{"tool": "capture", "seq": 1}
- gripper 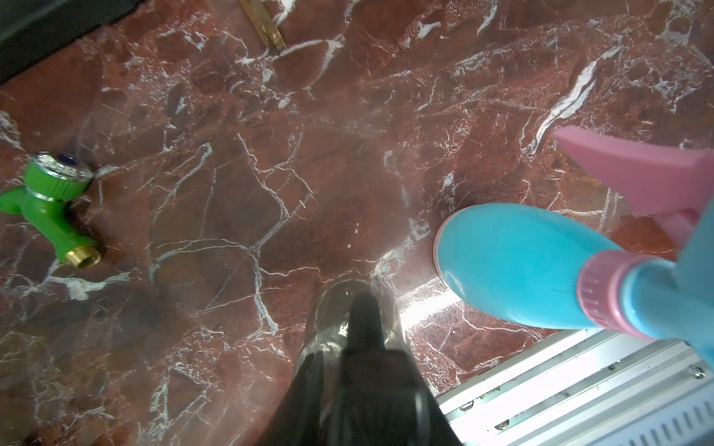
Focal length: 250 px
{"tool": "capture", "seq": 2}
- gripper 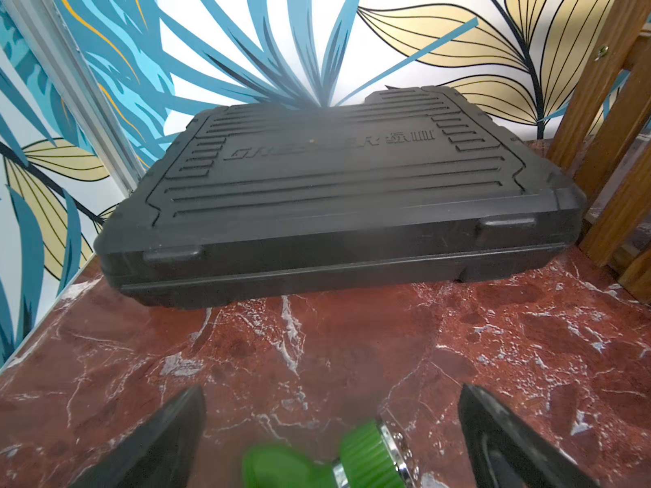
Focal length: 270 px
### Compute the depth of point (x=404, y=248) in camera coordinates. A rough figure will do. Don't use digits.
twenty centimetres

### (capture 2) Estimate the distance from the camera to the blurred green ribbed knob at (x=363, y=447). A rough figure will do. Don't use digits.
thirteen centimetres

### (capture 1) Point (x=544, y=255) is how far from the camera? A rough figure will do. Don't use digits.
thirteen centimetres

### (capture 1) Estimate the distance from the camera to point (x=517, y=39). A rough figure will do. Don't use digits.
twenty-five centimetres

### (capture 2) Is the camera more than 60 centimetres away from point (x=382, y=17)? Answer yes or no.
no

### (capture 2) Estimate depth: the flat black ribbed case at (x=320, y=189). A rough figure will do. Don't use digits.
twenty-two centimetres

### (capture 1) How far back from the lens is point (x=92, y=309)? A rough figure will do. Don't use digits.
twenty-six centimetres

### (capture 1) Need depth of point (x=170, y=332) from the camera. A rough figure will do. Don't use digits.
twenty-five centimetres

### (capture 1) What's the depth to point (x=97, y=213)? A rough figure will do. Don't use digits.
twenty-six centimetres

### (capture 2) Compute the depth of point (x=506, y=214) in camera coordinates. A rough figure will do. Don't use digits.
nineteen centimetres

